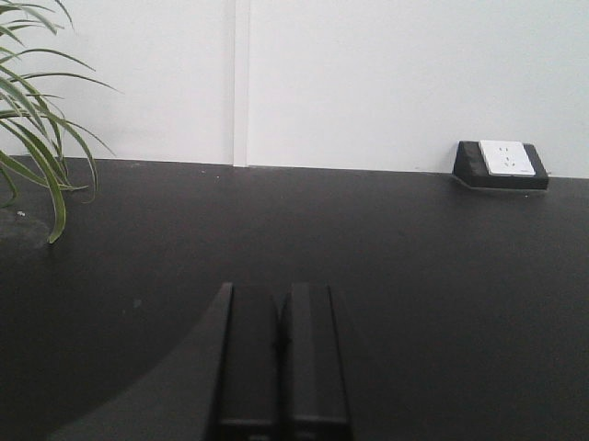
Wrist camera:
Report the depth value at the spot at (547, 260).
(a) 189 mm
(b) 566 mm
(c) 327 mm
Answer:
b
Report the depth value at the spot at (436, 69).
(a) 848 mm
(b) 396 mm
(c) 1813 mm
(d) 185 mm
Answer:
a
Report the depth value at the spot at (309, 16).
(a) 806 mm
(b) 203 mm
(c) 509 mm
(d) 321 mm
Answer:
a
